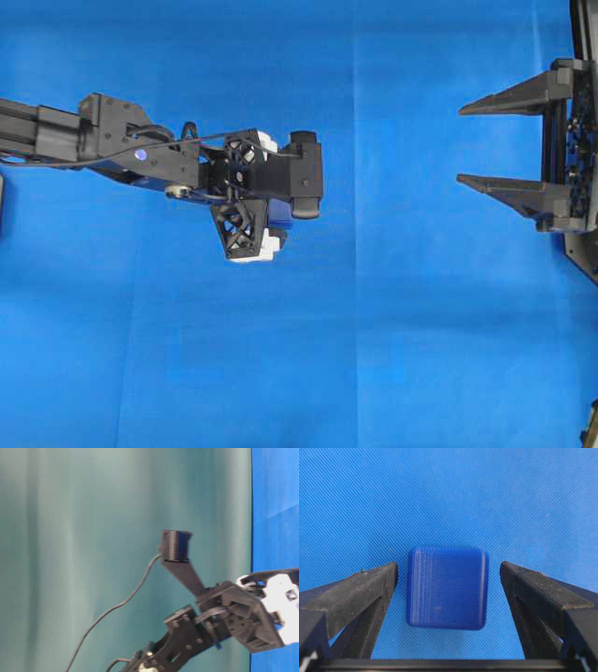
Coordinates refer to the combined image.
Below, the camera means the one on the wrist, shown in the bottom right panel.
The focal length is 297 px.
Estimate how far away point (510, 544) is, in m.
0.19
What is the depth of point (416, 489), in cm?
18.4
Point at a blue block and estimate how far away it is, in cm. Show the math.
Position in the image: (447, 587)
Edges: (445, 629), (449, 547)
Apparent span = sqrt((449 - 445)^2 + (629 - 547)^2) = 82 px
Real span: about 4.1 cm
Distance from the camera = focal length * real span / apparent span = 297 * 4.1 / 82 = 14.8 cm
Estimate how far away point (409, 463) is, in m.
0.18
